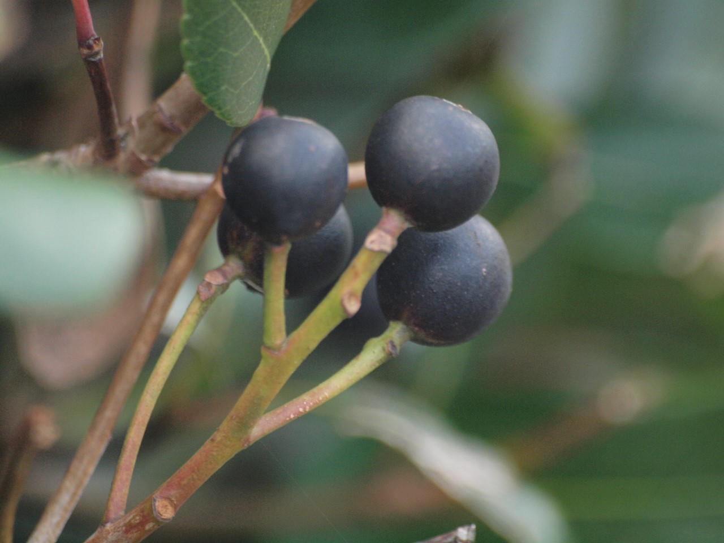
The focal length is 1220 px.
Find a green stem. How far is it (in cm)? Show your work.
Location: (160, 379)
Edges: (103, 520), (229, 259)
Size in pixels = sqrt((229 - 103)**2 + (520 - 259)**2) = 290 px
Actual size ~ 2.0 cm
Depth = focal length * actual size / size in pixels = 1220 * 2.0 / 290 = 8.4 cm
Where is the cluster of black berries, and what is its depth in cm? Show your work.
Location: (400, 179)
Edges: (224, 168), (507, 250)
Size in pixels = sqrt((507 - 224)**2 + (250 - 168)**2) = 295 px
Actual size ~ 2.0 cm
Depth = focal length * actual size / size in pixels = 1220 * 2.0 / 295 = 8.3 cm
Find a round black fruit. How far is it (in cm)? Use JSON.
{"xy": [302, 255], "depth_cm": 9.0}
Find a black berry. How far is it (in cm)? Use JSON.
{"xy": [431, 163], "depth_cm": 8.2}
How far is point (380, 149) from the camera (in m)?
0.083
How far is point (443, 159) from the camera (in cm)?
8.2
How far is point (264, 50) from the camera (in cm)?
8.7
